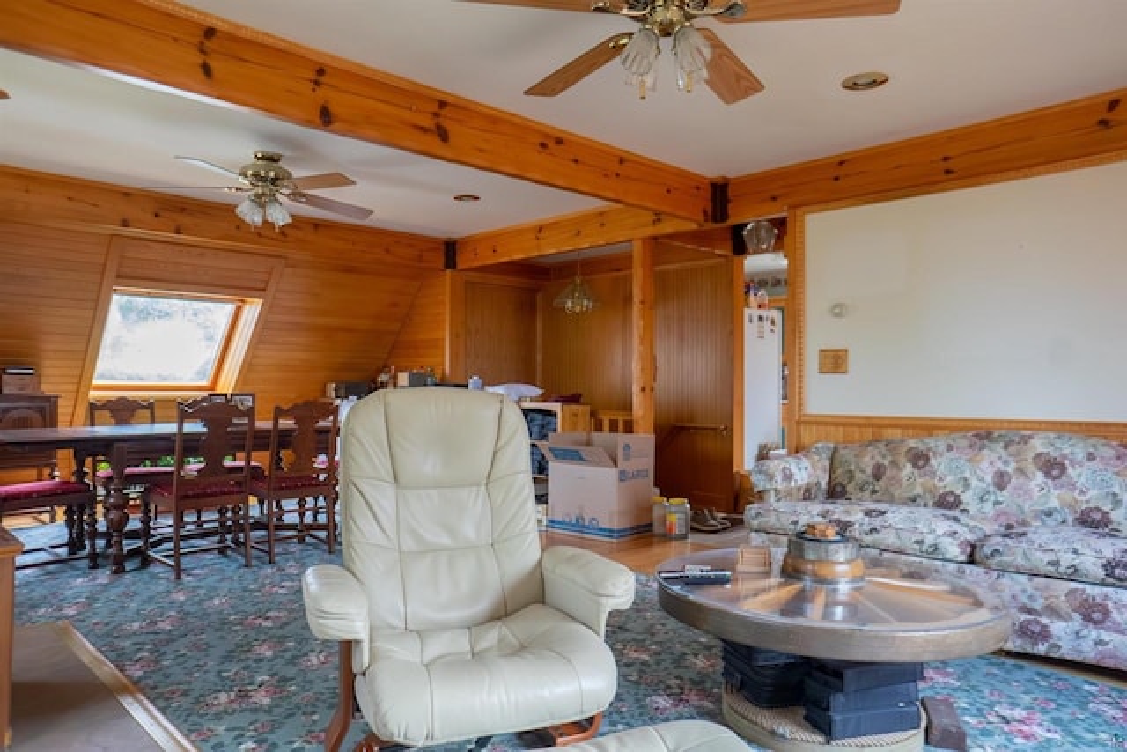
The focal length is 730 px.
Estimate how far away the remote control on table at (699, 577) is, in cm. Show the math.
Edge pixels: (659, 578), (732, 576)
True span ≈ 23.4 cm
Span in pixels = √((732 − 659)² + (578 − 576)²) = 73 px
Depth = focal length × true span ÷ span in pixels = 730 × 23.4 ÷ 73 = 234.0 cm
